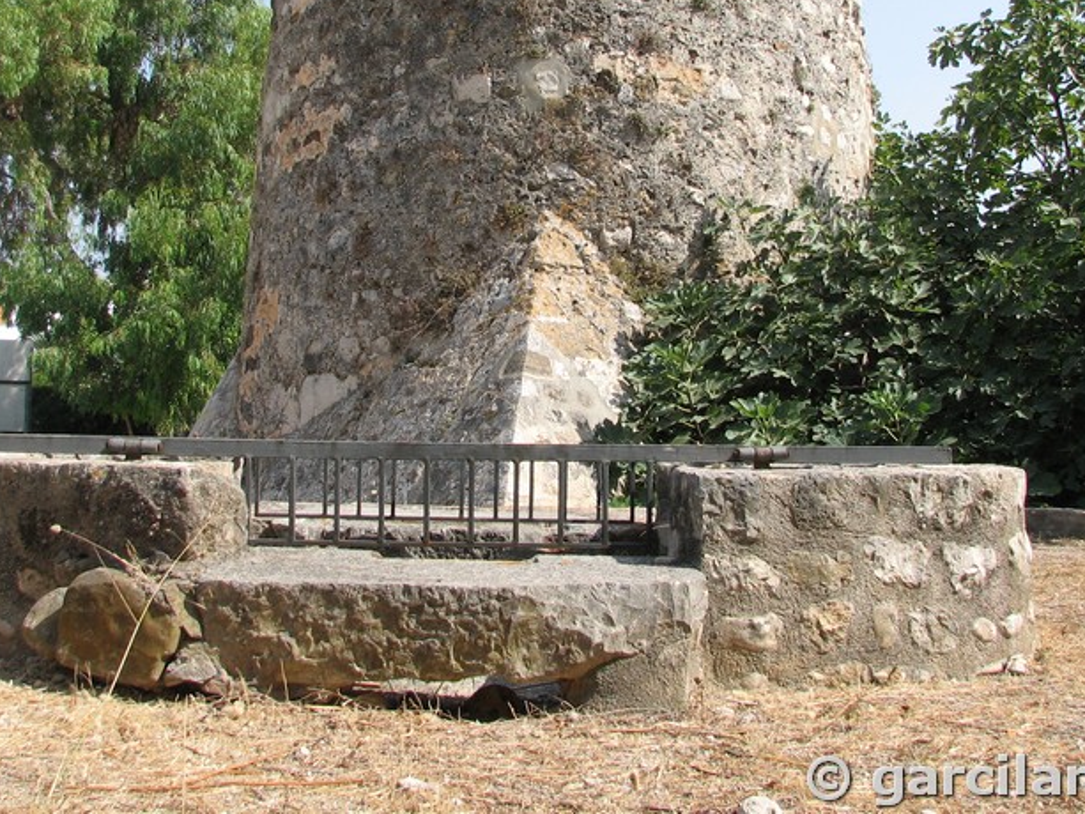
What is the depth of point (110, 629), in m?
3.305
